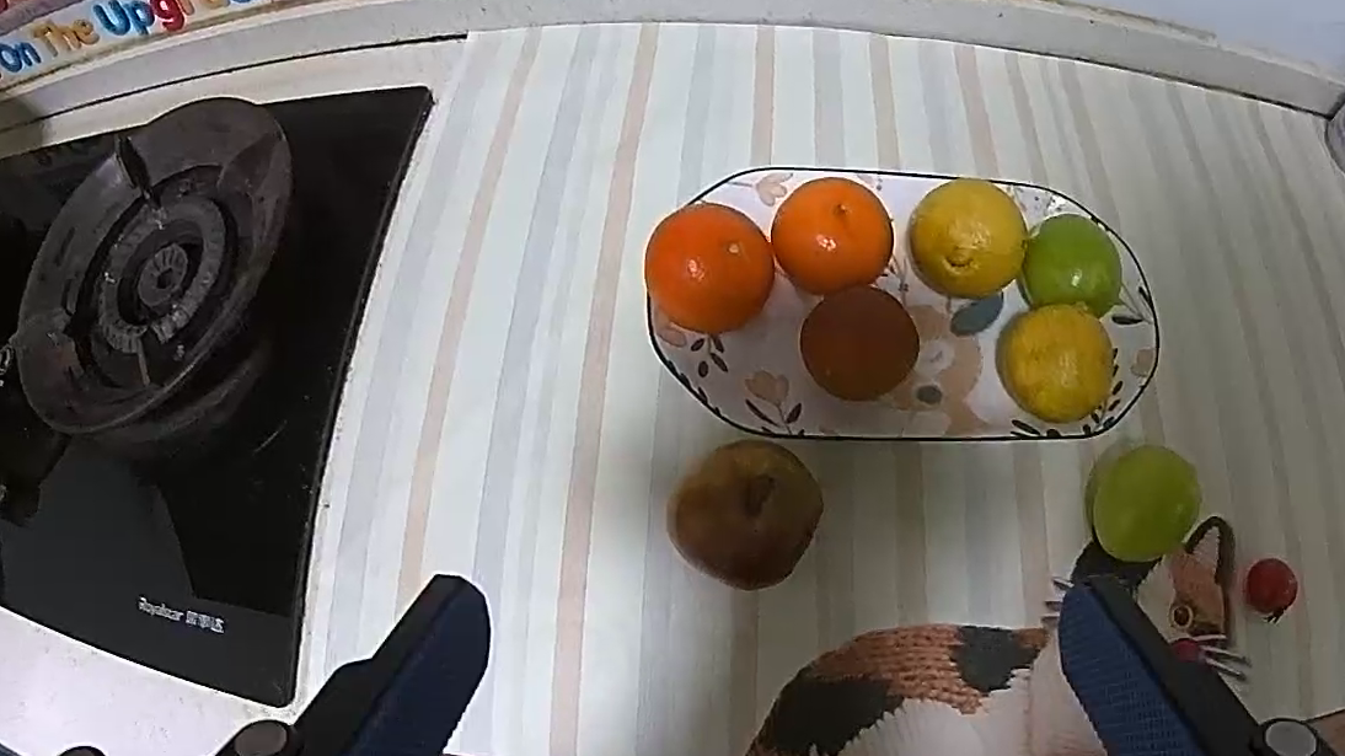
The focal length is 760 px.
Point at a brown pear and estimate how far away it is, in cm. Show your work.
Position in the image: (748, 511)
Edge pixels: (707, 573), (784, 449)
Apparent size = sqrt((784 - 707)^2 + (573 - 449)^2) = 146 px
Actual size: about 6.1 cm
Distance from the camera = focal length * actual size / apparent size = 760 * 6.1 / 146 = 31.8 cm
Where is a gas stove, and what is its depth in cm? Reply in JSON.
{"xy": [140, 294], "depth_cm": 36.6}
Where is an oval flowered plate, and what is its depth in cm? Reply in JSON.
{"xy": [1137, 320], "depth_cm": 38.8}
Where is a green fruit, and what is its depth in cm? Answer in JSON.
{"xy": [1143, 498], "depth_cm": 32.6}
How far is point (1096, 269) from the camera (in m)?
0.36
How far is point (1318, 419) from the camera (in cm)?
39.5
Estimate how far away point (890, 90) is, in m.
0.48
